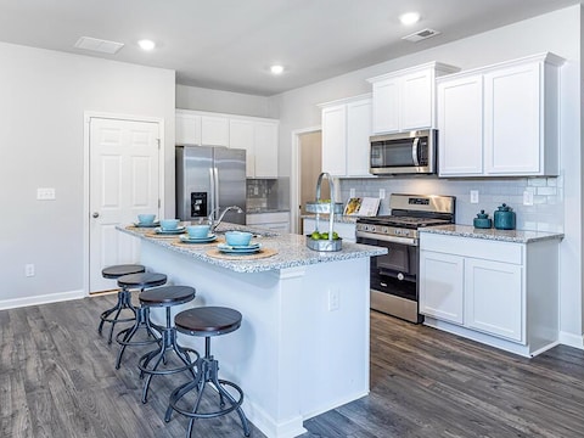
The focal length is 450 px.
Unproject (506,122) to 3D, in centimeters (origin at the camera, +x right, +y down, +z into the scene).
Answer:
(169, -76, 366)

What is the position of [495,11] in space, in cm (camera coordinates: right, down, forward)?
(160, -164, 366)

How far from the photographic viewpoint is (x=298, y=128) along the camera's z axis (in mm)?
6453

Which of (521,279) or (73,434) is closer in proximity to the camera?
(73,434)

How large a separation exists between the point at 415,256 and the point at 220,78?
3.43 m

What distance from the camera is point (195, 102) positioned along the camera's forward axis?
6296mm

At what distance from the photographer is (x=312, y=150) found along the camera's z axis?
7063 millimetres

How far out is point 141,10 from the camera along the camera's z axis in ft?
11.6

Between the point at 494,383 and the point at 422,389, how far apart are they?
49 centimetres

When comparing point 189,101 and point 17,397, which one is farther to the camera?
point 189,101

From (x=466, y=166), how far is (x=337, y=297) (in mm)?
2083

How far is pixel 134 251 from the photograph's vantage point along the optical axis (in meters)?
5.26

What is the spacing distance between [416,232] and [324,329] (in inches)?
73.8

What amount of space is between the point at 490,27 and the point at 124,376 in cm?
406

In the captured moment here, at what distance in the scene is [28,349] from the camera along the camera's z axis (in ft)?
11.0

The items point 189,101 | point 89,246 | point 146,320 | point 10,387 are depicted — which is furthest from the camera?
point 189,101

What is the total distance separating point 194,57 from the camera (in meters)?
4.88

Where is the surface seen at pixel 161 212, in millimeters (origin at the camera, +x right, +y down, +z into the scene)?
(-1586, -81, 5413)

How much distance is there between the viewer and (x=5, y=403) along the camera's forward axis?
2.53 meters

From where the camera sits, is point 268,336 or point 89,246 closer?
point 268,336

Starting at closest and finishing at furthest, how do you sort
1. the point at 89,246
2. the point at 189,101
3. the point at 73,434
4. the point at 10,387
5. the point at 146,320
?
the point at 73,434
the point at 10,387
the point at 146,320
the point at 89,246
the point at 189,101

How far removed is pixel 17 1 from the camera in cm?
335

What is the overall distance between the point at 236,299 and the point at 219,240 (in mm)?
542
